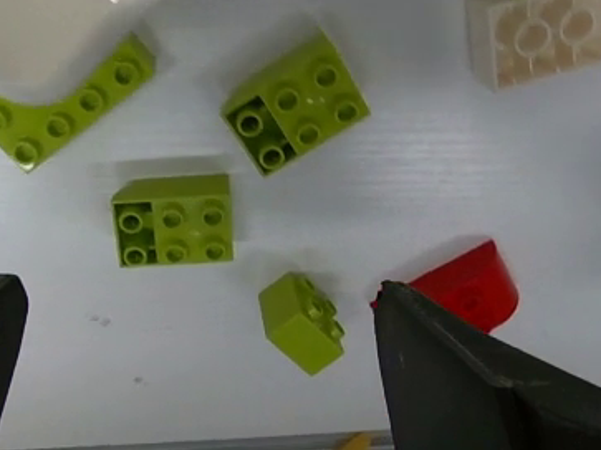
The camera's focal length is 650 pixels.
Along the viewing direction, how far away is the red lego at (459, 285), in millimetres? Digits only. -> 294
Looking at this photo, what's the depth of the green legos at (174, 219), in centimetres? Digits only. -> 25
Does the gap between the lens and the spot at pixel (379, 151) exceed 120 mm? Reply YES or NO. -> YES
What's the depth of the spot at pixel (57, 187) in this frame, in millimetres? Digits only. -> 258
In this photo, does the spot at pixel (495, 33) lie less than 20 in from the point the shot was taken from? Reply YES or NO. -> YES
